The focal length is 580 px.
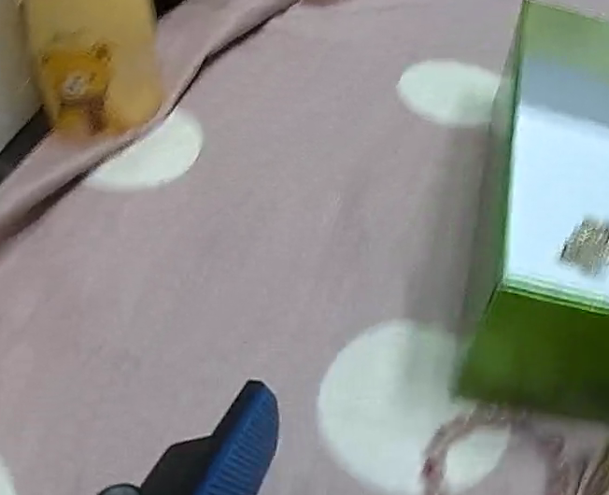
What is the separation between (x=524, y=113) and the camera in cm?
31.4

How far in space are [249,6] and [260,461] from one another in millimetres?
319

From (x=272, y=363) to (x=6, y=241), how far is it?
0.142m

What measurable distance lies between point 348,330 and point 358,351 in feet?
0.033

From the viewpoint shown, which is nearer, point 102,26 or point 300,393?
point 300,393

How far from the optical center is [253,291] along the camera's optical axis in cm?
23.6

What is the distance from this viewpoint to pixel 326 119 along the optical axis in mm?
310

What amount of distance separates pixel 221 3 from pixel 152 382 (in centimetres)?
25.6

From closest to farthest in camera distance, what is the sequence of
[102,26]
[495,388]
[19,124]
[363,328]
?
[495,388] → [363,328] → [102,26] → [19,124]

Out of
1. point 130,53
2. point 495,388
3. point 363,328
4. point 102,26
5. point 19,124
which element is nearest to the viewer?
point 495,388

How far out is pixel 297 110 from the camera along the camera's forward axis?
314mm

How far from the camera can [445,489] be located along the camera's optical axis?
181 millimetres

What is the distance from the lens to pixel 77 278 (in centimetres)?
23.8

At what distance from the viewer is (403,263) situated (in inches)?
9.67

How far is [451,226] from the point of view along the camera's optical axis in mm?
260

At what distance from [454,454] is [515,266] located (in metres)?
0.093

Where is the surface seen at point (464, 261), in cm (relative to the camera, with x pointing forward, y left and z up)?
(24.6, -7.0, -0.6)

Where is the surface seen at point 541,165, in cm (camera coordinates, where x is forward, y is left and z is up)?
(28.5, -12.5, 4.4)

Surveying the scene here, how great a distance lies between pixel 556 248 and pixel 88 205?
0.224m

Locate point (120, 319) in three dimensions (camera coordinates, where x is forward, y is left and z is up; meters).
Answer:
(0.226, 0.077, -0.029)

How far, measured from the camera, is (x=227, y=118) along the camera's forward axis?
31.0 cm

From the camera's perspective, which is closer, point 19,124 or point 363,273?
point 363,273

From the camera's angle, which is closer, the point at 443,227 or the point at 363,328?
the point at 363,328
